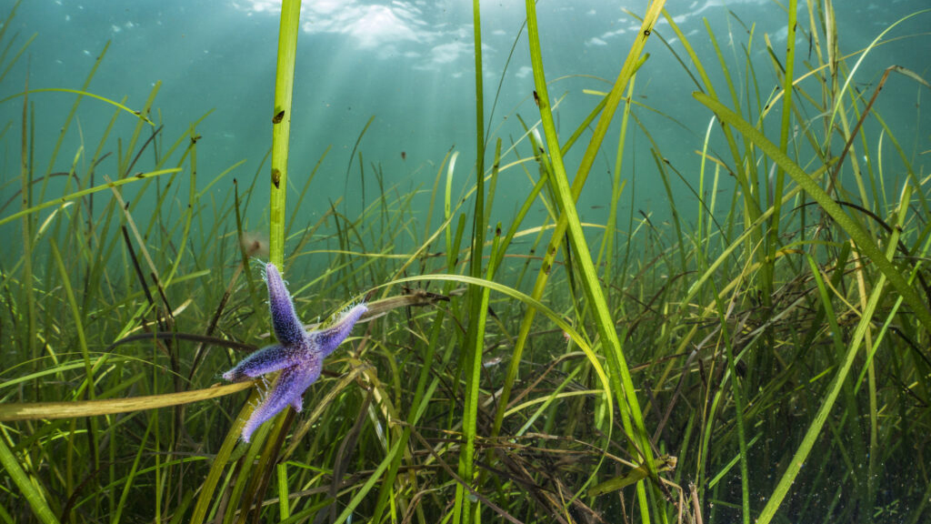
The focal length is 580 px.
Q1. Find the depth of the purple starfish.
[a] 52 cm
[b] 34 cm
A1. [b]

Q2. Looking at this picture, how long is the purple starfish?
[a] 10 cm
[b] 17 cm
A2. [a]

